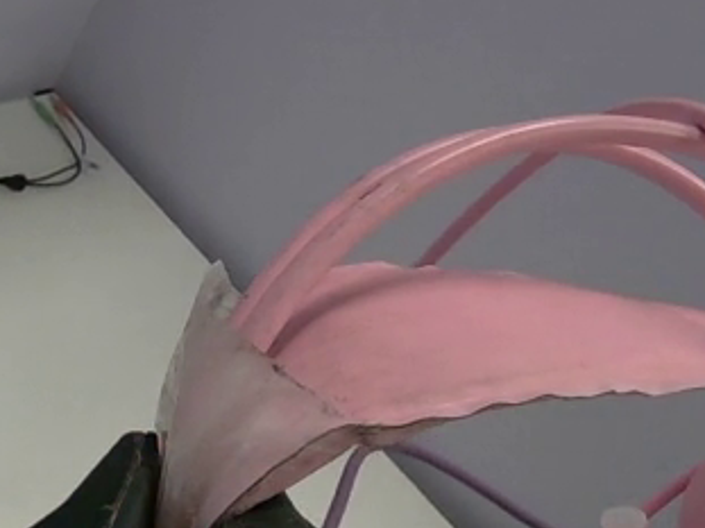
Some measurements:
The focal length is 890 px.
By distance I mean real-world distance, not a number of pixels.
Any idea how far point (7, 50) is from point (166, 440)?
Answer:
About 82.8 centimetres, straight-line.
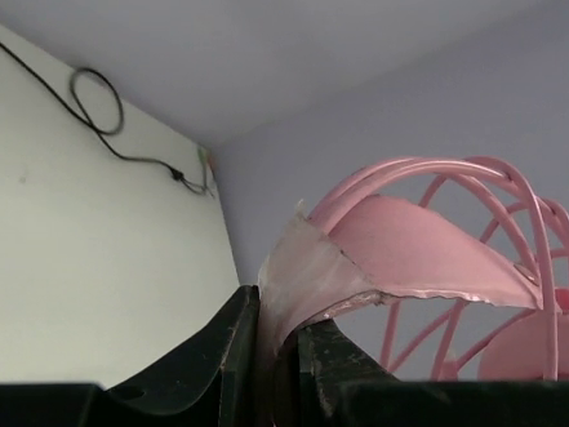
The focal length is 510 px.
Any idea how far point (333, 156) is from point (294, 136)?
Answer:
About 8.8 centimetres, straight-line.
